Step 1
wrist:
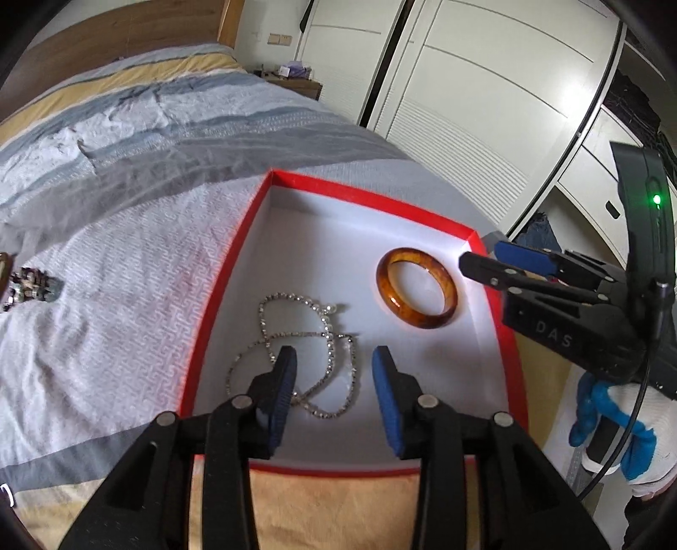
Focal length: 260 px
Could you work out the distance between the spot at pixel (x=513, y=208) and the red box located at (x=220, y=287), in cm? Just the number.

101.7

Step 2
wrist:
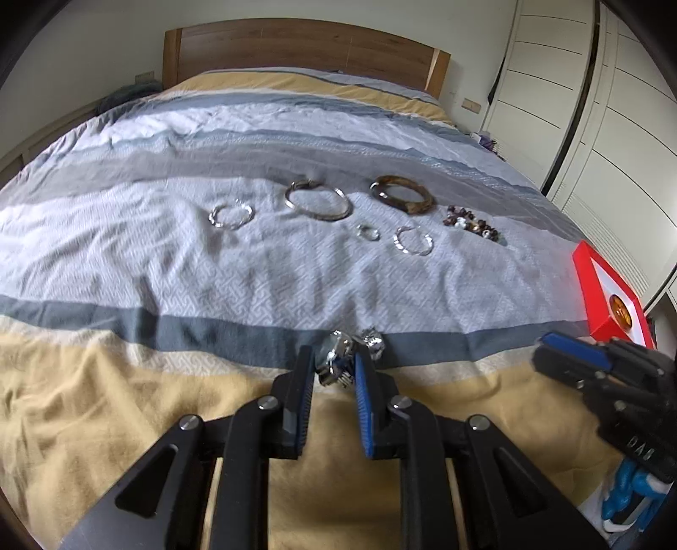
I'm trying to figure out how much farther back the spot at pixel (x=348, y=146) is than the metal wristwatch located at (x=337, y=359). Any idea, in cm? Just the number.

30.5

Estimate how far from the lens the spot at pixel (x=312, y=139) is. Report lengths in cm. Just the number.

40.8

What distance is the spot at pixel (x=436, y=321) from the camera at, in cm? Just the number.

17.3

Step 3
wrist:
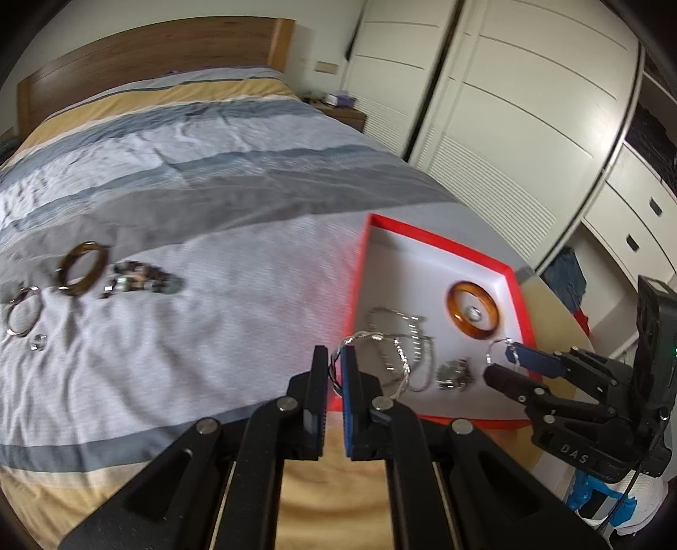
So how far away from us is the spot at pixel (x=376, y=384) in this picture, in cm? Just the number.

9.4

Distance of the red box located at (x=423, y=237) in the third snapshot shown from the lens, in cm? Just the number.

28.5

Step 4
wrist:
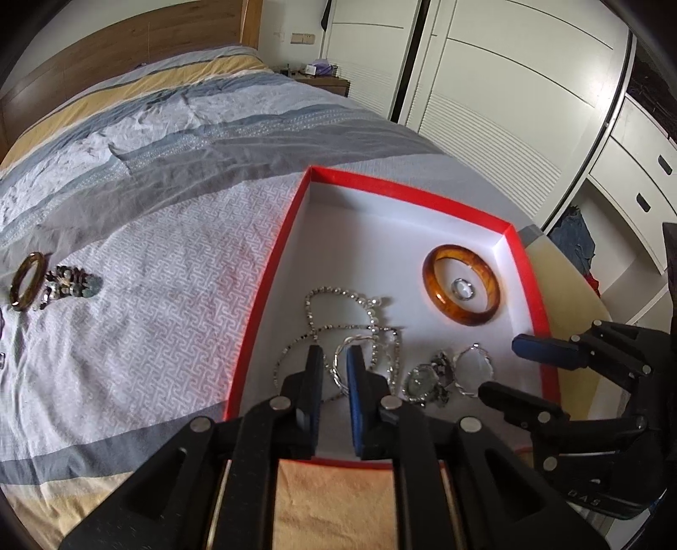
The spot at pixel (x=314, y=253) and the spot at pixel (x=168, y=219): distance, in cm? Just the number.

13.8

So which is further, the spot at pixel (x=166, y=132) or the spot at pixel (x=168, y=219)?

spot at pixel (x=166, y=132)

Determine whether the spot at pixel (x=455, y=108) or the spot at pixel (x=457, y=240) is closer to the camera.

spot at pixel (x=457, y=240)

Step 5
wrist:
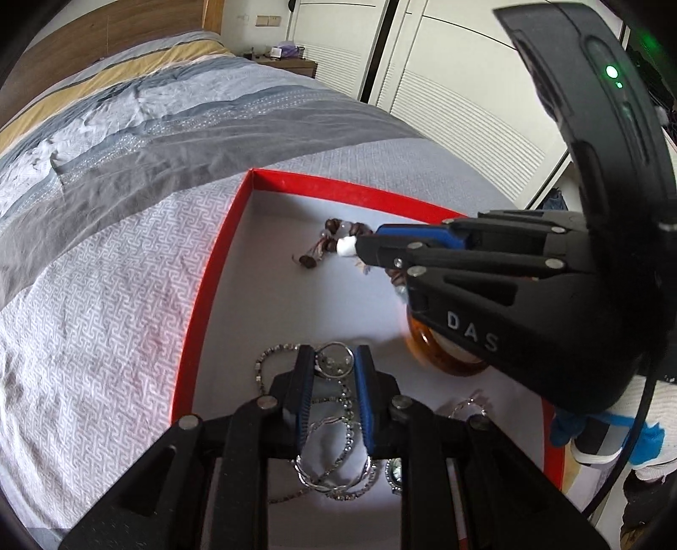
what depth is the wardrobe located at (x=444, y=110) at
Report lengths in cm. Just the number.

78.5

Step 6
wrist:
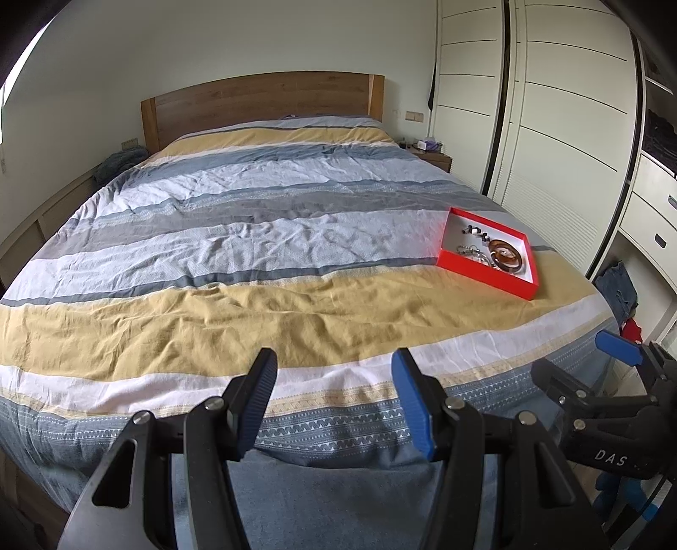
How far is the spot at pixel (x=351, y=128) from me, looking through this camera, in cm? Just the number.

142.5

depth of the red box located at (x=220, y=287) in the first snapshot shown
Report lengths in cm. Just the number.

13.2

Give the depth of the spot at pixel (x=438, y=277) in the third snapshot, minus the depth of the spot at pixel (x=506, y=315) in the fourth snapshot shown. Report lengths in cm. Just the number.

9.9

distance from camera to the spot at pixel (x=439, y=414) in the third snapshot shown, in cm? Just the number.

18.6

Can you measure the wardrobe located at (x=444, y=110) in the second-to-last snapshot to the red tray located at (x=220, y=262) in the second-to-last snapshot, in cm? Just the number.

106.8

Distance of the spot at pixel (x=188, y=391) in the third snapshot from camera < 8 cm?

no

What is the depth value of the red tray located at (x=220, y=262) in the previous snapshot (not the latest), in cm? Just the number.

11.4

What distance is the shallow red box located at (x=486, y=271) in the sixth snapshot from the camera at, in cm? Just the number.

39.8

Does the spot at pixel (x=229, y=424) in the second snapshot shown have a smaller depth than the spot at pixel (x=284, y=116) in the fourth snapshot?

yes

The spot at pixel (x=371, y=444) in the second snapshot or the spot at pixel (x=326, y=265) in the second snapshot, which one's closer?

spot at pixel (x=371, y=444) in the second snapshot

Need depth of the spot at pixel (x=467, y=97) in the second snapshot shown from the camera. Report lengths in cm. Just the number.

136.6

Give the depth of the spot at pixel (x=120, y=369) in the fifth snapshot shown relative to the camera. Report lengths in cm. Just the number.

9.6

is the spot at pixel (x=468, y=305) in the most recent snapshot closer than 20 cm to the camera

no

